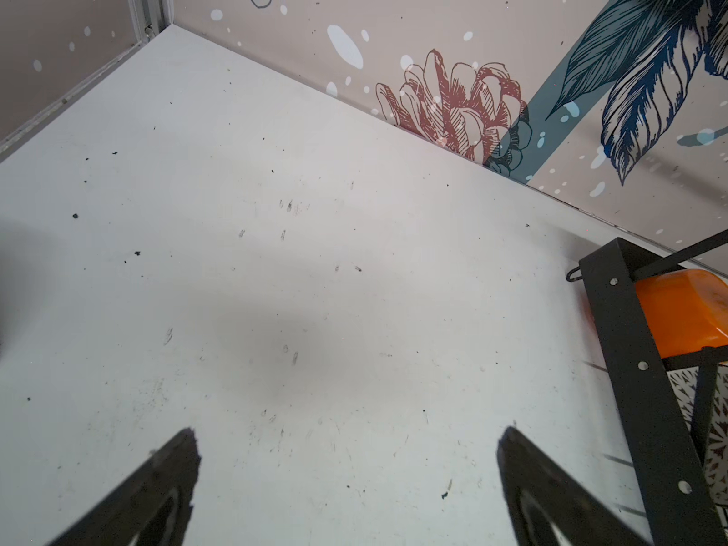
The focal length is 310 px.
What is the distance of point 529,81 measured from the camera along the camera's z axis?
447mm

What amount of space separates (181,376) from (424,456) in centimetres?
20.1

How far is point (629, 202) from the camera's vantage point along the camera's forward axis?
56.6cm

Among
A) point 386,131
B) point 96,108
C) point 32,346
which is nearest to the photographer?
point 32,346

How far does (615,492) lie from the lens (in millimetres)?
311

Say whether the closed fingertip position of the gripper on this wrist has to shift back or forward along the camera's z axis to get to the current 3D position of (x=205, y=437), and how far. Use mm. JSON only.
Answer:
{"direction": "forward", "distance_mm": 116}

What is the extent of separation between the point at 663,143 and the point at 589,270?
25.7 centimetres

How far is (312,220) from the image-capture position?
331mm

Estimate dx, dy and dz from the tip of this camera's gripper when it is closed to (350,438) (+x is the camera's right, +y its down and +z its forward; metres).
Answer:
(-0.005, 0.073, 0.150)

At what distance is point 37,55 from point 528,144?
2.128ft

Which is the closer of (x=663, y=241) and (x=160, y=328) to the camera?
(x=160, y=328)

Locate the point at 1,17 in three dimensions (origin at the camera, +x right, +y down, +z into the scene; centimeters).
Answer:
(-33.7, -22.2, 25.9)

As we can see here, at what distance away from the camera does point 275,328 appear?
263 mm

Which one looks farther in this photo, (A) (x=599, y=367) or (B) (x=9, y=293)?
(A) (x=599, y=367)

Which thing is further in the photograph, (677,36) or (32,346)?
(677,36)

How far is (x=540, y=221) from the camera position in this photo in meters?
0.485

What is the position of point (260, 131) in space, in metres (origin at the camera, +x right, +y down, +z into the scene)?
(-0.128, -0.162, 0.366)

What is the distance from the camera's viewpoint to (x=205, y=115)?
1.134 feet

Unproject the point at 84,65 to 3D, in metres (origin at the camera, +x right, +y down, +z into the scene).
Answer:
(-0.348, -0.241, 0.355)

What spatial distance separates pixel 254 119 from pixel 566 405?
0.465m

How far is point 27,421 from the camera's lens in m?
0.180

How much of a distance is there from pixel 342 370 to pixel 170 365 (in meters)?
0.135

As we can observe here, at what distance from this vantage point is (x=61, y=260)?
0.740 feet

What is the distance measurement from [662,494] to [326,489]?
30.3 cm

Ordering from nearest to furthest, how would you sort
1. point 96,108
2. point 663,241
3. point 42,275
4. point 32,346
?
point 32,346 → point 42,275 → point 96,108 → point 663,241

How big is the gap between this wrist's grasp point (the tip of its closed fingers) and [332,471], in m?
0.163

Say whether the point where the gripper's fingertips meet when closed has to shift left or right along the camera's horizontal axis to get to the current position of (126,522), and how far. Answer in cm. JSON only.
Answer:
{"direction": "left", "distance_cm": 4.5}
